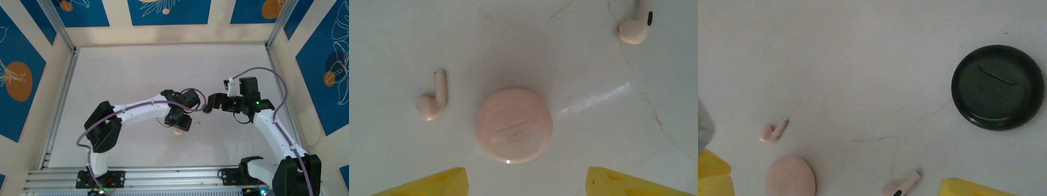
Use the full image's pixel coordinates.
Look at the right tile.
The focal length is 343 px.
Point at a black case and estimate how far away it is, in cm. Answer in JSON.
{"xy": [998, 86], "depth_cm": 18.8}
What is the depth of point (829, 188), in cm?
27.3
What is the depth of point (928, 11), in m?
0.24
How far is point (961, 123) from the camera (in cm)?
21.6
